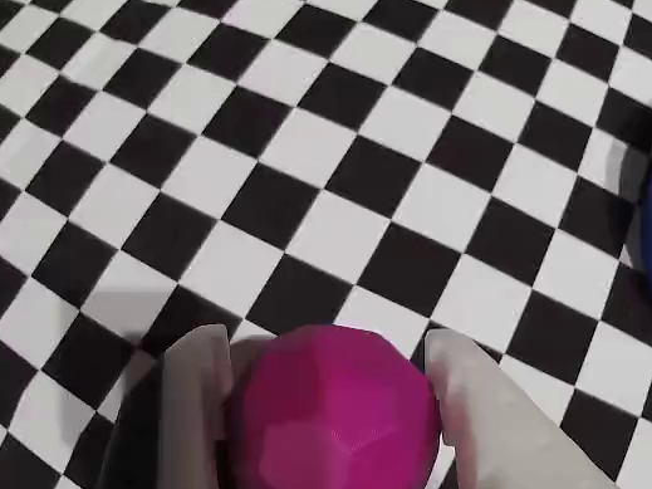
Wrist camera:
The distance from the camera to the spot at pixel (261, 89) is 20 cm.
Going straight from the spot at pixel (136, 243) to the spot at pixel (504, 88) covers 12 cm.
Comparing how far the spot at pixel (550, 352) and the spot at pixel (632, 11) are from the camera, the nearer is the spot at pixel (550, 352).
